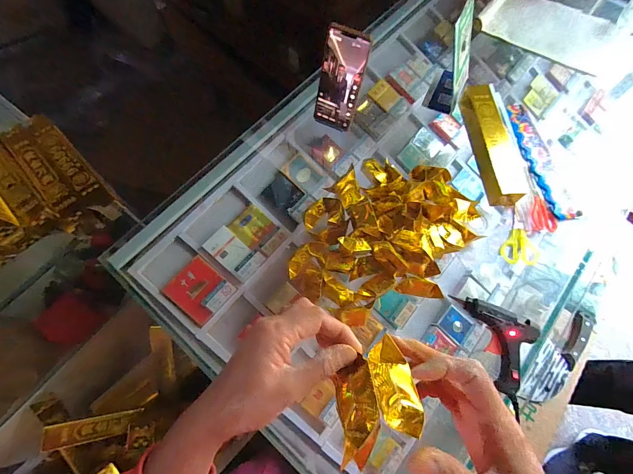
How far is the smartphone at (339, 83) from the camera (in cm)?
54.4
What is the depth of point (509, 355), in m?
0.430
